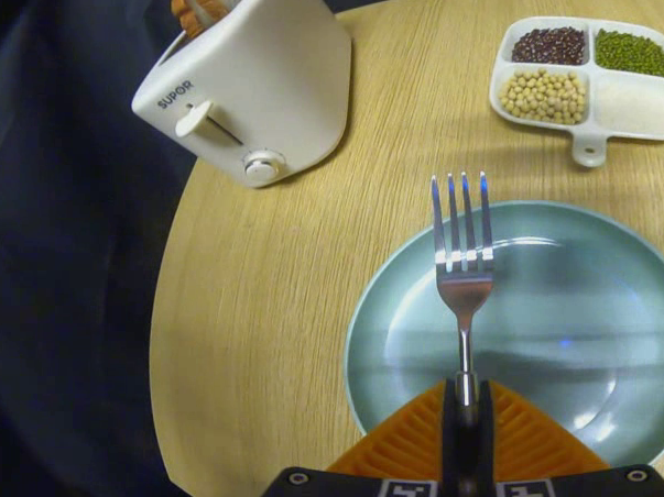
(1) Tell me by how much the round light wooden table at pixel <283, 271> is farther from the camera than the white divided tray at pixel <588, 126>. (in centimetres) Answer in JSON.
Solution: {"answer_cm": 13.7}
(2) Tell me by how much the white toaster at pixel <251, 90> is farther from the camera than the plate at pixel <616, 271>. (in centimetres) Answer in JSON.
Solution: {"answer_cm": 8.0}
(3) Tell me by how much the surface at <346, 147> is farther from the camera than the surface at <446, 323>. (in centimetres) Answer in JSON.
Solution: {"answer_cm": 12.3}
(4) Tell me by how much the surface at <302, 228> is farther from the camera than the surface at <609, 384>. (in centimetres) Answer in JSON.
Solution: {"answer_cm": 18.4}
